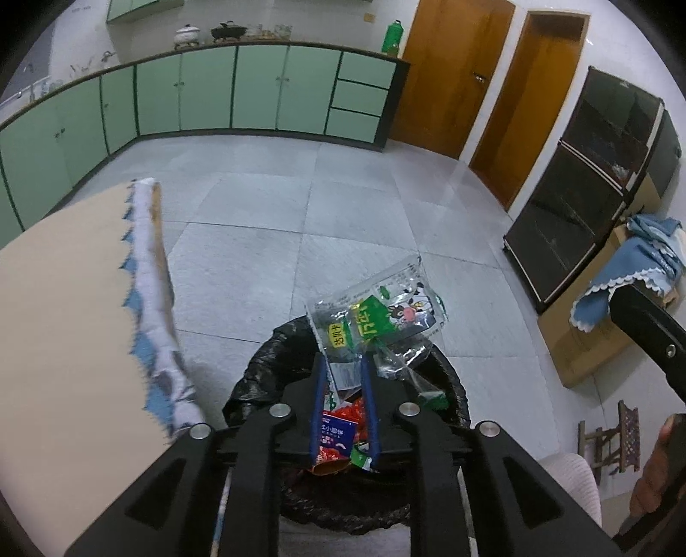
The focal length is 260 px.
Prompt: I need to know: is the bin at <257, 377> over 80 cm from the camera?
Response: nope

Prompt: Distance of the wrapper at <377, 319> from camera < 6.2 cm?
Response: nope

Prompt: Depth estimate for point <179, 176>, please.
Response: approx. 111.7 cm

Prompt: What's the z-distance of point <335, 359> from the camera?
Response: approx. 12.7 cm

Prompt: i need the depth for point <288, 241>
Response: approx. 92.9 cm

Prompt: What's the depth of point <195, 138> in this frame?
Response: approx. 149.5 cm

